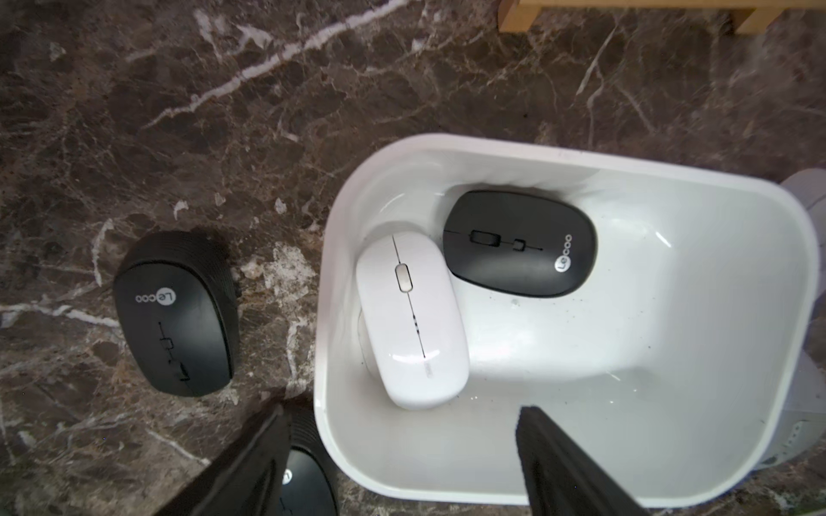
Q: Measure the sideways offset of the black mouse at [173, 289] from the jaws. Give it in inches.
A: Left: 4.9 inches.
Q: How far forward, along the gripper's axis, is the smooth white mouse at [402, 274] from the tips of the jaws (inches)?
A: 3.4 inches.
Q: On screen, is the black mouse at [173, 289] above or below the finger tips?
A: Above.
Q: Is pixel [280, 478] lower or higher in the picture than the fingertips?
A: Lower.
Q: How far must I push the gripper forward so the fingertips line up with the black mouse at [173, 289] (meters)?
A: 0.071 meters.
